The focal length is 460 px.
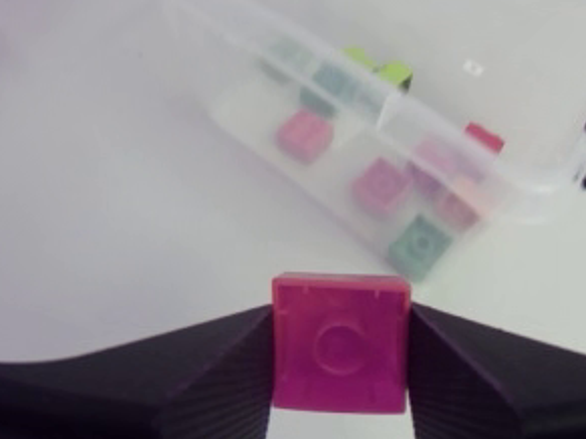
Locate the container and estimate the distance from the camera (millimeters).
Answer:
(504,77), 290 millimeters

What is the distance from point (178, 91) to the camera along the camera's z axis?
0.40m

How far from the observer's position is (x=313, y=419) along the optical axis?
268mm

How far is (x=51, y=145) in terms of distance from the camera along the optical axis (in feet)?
1.24

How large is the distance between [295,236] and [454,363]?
263 millimetres

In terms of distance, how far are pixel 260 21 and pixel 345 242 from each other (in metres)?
0.18

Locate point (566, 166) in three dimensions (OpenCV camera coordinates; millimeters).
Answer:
(94, -18, 137)

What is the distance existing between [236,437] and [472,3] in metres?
0.30

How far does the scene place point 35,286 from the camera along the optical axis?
315 millimetres

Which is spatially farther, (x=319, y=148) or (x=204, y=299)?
(x=204, y=299)

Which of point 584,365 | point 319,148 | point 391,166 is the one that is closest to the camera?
point 584,365

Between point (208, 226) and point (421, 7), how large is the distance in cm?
22.8

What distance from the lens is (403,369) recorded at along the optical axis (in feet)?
0.31

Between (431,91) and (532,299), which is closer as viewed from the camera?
(532,299)

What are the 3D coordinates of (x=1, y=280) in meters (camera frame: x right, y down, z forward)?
(-0.240, 0.053, 0.318)

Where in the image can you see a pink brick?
(339, 339)

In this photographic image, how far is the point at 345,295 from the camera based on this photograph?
0.313ft

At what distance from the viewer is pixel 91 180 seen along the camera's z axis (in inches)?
14.05

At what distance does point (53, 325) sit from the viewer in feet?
0.99
